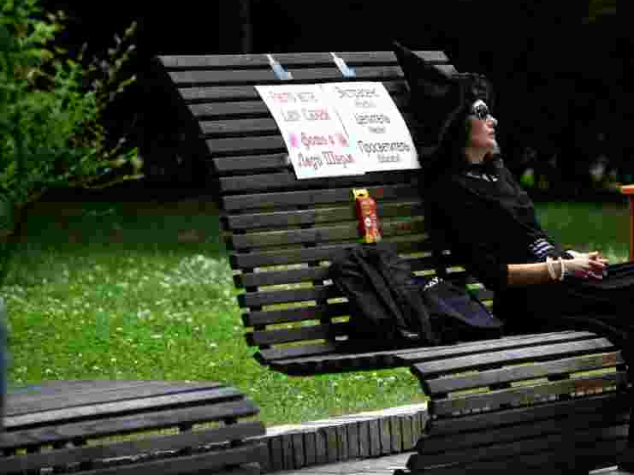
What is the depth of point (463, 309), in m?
14.461
